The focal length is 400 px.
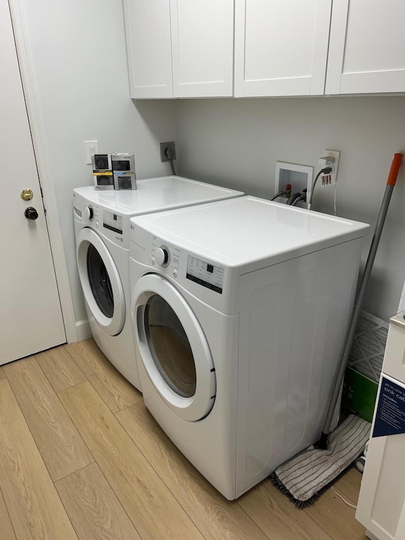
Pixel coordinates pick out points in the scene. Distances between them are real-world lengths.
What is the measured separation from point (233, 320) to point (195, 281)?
16 centimetres

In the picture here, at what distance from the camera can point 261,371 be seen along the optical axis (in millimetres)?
1214

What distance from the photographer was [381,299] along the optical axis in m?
1.53

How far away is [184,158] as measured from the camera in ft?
7.80

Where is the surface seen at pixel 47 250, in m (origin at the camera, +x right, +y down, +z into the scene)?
(-0.82, -0.10, 2.09)

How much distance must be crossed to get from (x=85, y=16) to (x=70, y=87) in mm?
322

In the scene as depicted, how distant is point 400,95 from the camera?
1226 millimetres

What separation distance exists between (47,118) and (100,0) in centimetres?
61

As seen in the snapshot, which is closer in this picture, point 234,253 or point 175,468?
point 234,253

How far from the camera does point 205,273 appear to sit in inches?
43.2

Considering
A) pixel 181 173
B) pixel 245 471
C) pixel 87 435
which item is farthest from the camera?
pixel 181 173

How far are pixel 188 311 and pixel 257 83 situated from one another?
2.70 feet

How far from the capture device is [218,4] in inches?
55.6

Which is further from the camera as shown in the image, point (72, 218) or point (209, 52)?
point (72, 218)

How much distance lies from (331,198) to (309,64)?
56 centimetres

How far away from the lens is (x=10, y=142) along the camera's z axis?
1.83 meters

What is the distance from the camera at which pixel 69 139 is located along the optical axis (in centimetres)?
199

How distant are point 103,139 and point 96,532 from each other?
5.76ft

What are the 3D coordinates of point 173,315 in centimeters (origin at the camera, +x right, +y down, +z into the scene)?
(-10, 16, 141)

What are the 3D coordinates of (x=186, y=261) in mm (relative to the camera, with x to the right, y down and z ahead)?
(-46, -26, 1162)

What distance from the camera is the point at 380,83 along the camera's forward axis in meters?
1.06

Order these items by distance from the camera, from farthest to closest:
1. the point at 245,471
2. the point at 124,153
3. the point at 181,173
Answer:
the point at 181,173
the point at 124,153
the point at 245,471

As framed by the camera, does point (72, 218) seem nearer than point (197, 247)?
No
